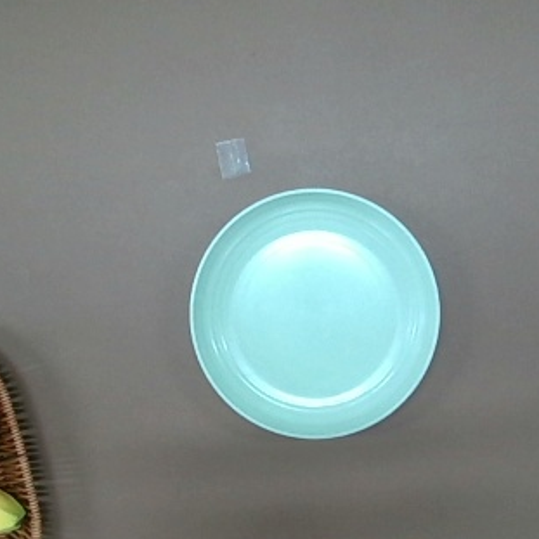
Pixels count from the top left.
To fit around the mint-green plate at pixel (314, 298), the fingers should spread 0.196m.
